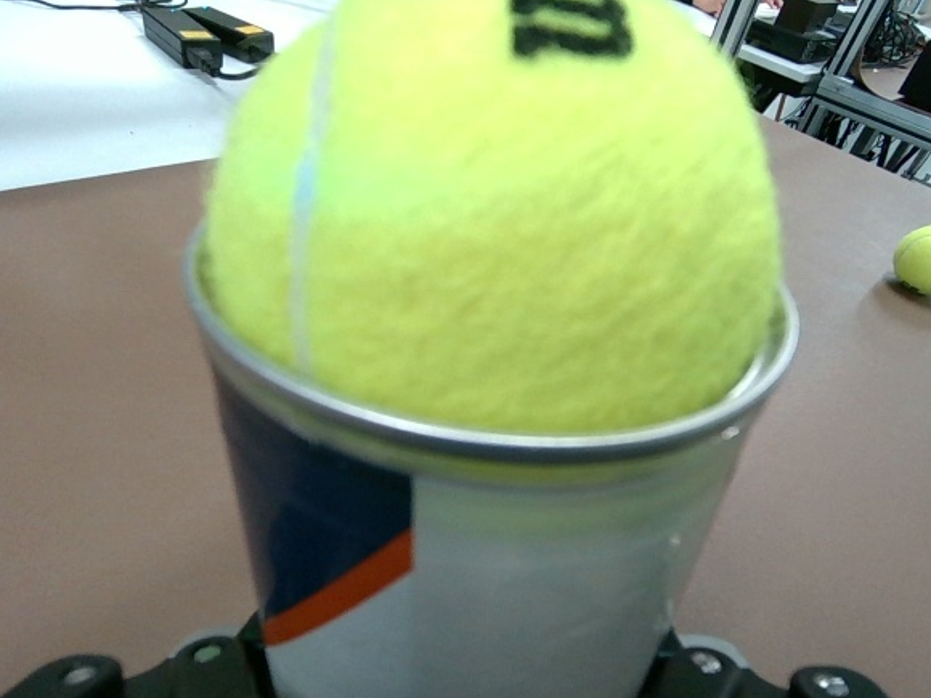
For the tool tip to get to the fuzzy yellow-green tennis ball near 493,212, move it 9mm to the right, 88mm up and 94mm back.
In the end effector frame, the vertical misalignment between the approach axis and the tennis-ball can near 467,589 is 44mm up.
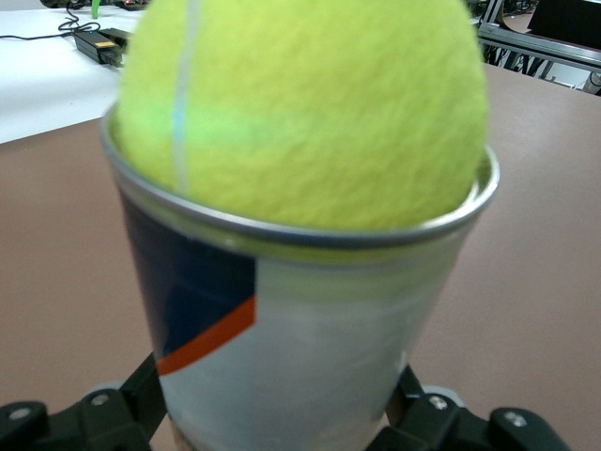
For the tool tip to get to the yellow-green tennis ball near 307,113, move it 11mm to the right, 91mm up and 95mm back.
In the end effector frame, the vertical misalignment between the approach axis and the tennis-ball can near 285,328 is 49mm up.
